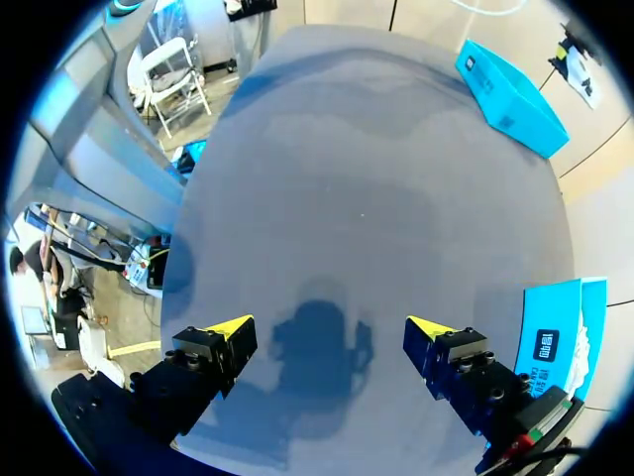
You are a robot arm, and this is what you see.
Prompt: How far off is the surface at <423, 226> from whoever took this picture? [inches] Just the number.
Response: 11.3

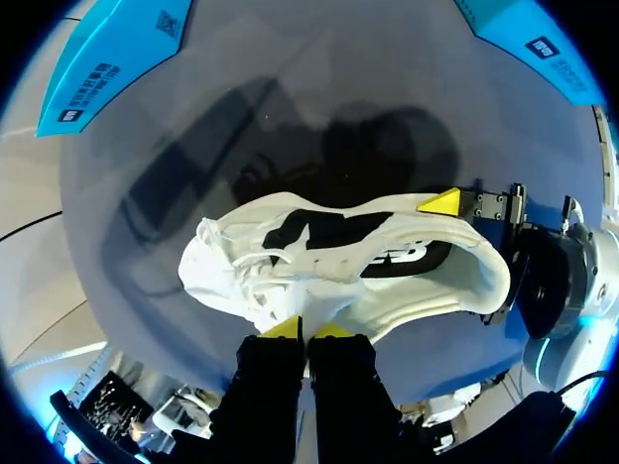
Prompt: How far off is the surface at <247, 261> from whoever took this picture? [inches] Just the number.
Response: 5.9

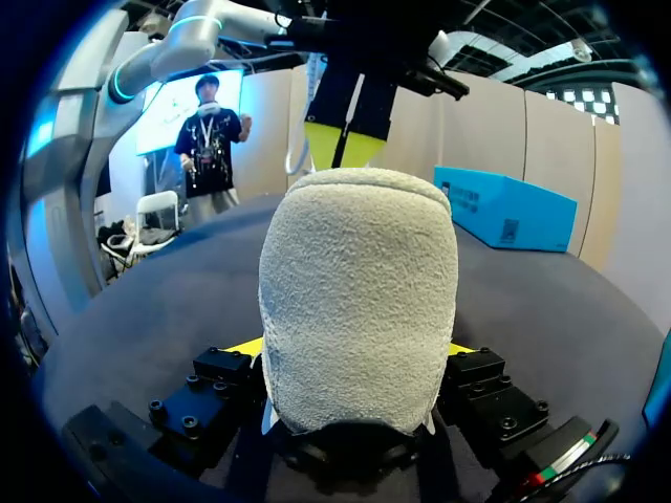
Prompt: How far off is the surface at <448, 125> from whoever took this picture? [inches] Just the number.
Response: 58.0

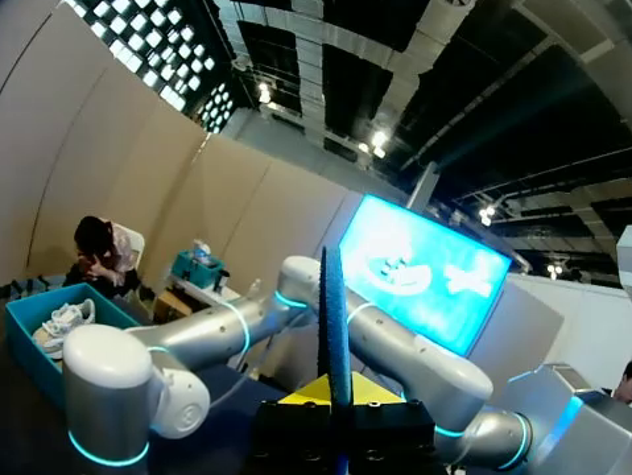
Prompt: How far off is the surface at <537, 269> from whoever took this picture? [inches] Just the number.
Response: 271.6

